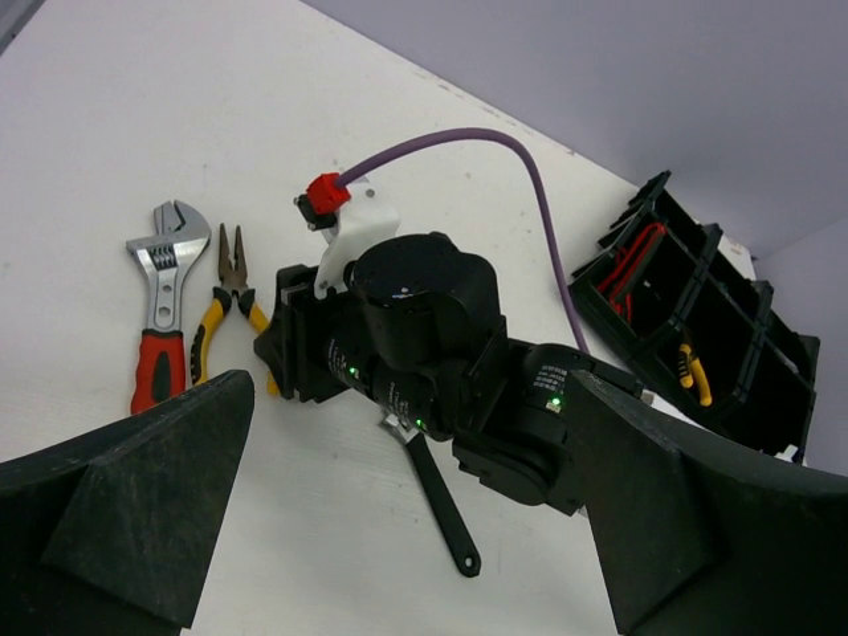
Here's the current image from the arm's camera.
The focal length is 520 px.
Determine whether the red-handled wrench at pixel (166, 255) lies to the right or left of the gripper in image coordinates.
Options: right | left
left
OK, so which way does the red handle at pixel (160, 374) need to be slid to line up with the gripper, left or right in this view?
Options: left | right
right
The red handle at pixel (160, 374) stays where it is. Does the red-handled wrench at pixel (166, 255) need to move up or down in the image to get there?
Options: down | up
down
